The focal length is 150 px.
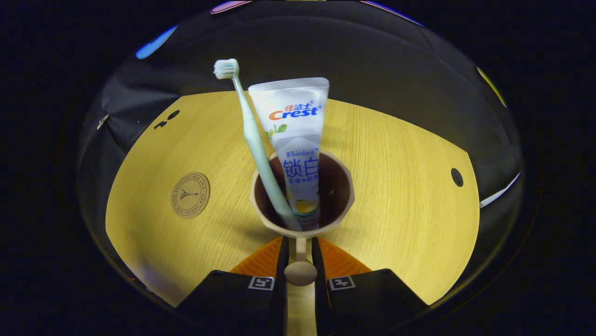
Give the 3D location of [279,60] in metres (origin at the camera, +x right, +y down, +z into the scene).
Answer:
(-0.039, -0.255, 0.221)

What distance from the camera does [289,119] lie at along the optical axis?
0.07 meters

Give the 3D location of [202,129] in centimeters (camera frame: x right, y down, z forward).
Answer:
(-22.6, -11.5, 28.6)

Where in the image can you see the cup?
(336, 196)

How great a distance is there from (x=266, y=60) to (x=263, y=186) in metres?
0.30

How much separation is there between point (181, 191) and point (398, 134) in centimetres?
45.1

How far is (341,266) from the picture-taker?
7.9 cm

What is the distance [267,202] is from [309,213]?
0.04 m

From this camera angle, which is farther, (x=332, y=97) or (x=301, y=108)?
(x=332, y=97)

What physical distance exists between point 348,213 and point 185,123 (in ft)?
1.48

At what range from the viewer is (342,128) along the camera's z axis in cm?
26.9

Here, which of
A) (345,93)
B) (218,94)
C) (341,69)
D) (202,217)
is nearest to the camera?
(202,217)

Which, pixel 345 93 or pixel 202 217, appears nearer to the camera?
pixel 202 217

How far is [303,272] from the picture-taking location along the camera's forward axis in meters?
0.07

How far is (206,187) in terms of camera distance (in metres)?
0.21

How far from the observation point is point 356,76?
218 millimetres

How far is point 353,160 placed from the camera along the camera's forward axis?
23.3 centimetres

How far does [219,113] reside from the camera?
1.023 ft
